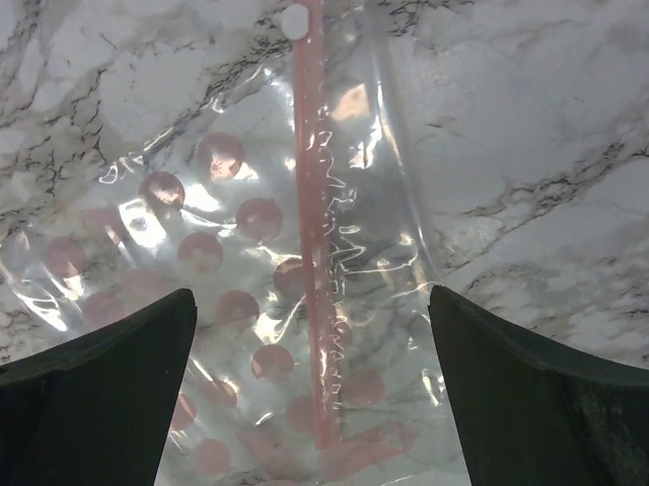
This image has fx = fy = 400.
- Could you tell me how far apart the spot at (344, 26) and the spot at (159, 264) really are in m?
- around 0.167 m
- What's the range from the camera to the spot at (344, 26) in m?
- around 0.196 m
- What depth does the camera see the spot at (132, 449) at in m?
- around 0.103 m
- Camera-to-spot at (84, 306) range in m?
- around 0.249 m
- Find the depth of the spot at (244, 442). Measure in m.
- around 0.263 m
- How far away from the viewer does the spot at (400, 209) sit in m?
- around 0.215 m
